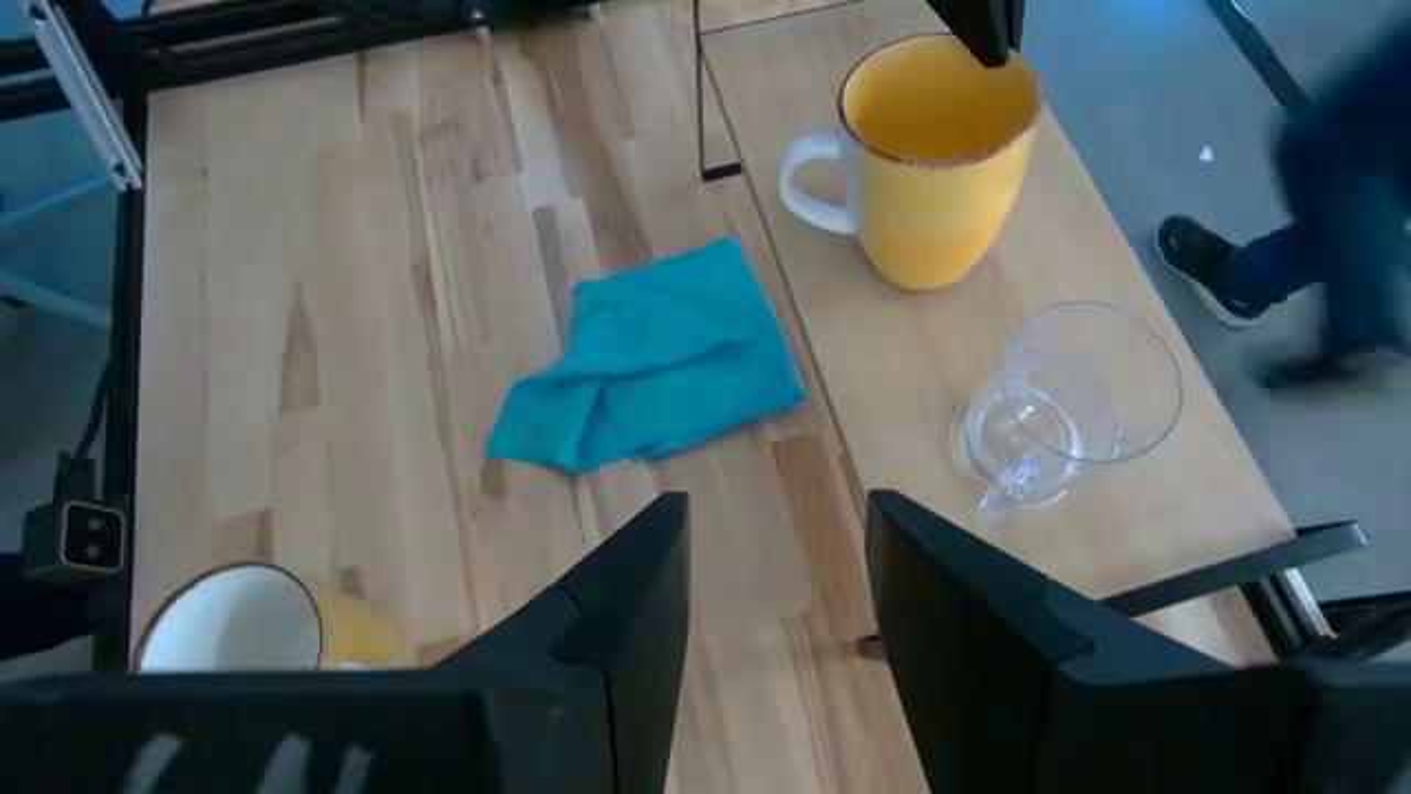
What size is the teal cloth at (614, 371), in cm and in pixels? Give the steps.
Real size ~ 21.5 cm
Edges: (503, 409), (777, 317)
Size in the image = sqrt((777 - 503)**2 + (409 - 317)**2) = 289 px
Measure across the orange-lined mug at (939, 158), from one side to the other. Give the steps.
Real size ~ 9.7 cm
Edges: (842, 89), (1009, 208)
Size in the image = sqrt((1009 - 842)**2 + (208 - 89)**2) = 205 px
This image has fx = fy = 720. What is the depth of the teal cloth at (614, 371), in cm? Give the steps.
Depth = focal length * real size / size in the image = 720 * 21.5 / 289 = 53.6 cm
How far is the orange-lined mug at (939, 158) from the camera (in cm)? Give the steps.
Depth = focal length * real size / size in the image = 720 * 9.7 / 205 = 34.1 cm
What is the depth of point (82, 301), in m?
1.476
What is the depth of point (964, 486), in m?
0.358
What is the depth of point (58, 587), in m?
0.483
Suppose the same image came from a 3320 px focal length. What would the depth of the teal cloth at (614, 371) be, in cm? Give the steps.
Depth = focal length * real size / size in the image = 3320 * 21.5 / 289 = 247.0 cm
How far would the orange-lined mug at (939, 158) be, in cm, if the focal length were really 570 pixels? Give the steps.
Depth = focal length * real size / size in the image = 570 * 9.7 / 205 = 27.0 cm
